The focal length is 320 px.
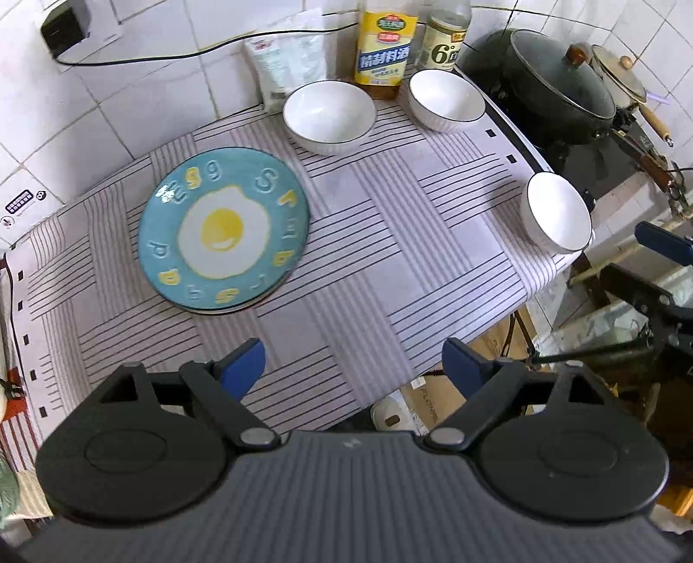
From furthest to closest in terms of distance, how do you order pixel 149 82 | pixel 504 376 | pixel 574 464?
pixel 149 82 > pixel 504 376 > pixel 574 464

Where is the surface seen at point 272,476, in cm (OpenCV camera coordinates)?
(-1.4, 3.7, 4.8)

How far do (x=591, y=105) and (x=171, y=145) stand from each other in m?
0.672

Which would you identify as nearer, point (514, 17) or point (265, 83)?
point (265, 83)

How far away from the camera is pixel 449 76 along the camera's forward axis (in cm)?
40.4

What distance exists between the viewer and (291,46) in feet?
1.060

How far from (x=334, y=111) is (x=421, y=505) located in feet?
1.418

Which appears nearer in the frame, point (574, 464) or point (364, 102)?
point (574, 464)

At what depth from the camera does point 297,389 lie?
30.9 cm

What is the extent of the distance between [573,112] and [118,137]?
68.4cm

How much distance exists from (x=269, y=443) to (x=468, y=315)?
325 millimetres

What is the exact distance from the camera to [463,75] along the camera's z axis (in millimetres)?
487

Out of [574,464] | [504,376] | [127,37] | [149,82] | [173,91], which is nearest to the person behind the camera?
[574,464]

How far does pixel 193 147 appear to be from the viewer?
38.7 centimetres

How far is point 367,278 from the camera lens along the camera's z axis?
1.147ft

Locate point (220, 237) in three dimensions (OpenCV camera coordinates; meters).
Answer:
(-0.137, -0.033, 0.326)

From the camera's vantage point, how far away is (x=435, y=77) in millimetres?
405

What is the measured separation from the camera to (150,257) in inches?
11.61

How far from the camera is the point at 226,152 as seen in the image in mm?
336

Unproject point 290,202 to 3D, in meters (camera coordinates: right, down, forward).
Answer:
(-0.061, -0.071, 0.334)

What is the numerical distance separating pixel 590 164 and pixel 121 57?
0.863 meters

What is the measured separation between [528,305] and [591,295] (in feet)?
1.196
